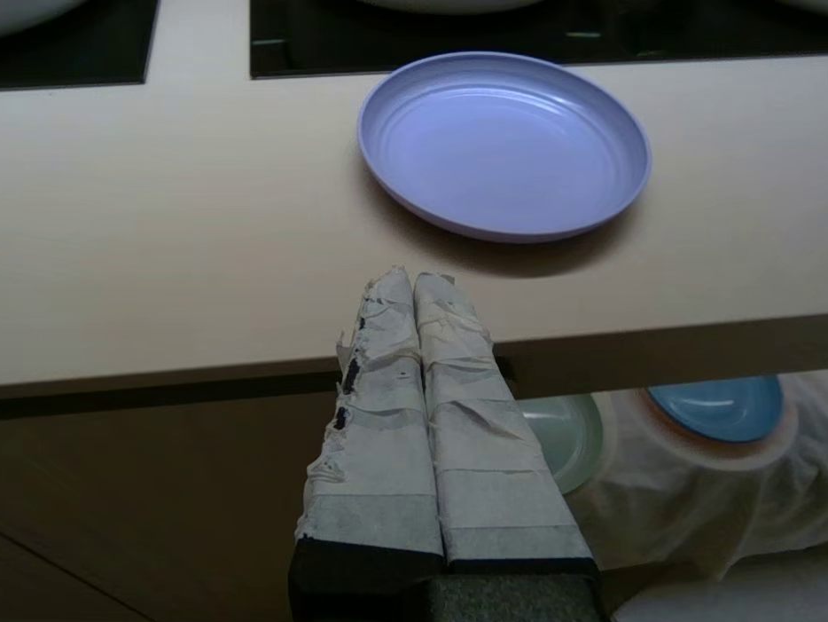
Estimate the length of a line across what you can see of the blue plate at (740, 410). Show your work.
Physical span: about 15.4 cm
Endpoints: (670, 417), (782, 407)
Span in pixels = sqrt((782 - 670)^2 + (417 - 407)^2) = 112 px
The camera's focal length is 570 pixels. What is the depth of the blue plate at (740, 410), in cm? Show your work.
Distance = focal length * physical span / span in pixels = 570 * 15.4 / 112 = 78.4 cm
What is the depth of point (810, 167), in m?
0.43
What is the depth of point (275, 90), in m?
0.46
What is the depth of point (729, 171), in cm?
42.0
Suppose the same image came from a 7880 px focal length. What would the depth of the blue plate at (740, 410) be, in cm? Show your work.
Distance = focal length * physical span / span in pixels = 7880 * 15.4 / 112 = 1083.5 cm
